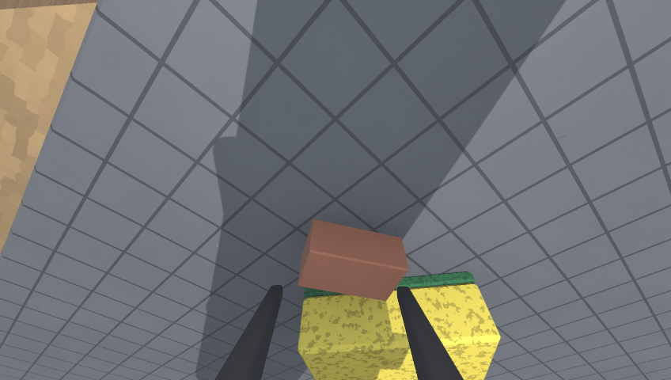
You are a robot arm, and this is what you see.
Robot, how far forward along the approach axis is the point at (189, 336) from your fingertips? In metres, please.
0.051 metres
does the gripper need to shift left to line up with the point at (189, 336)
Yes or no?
yes
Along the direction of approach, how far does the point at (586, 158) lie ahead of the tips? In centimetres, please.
0.5 centimetres
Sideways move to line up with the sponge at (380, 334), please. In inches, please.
right by 0.7 inches
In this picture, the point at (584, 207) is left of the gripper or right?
right
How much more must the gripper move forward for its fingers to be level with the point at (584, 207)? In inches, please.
0.5 inches
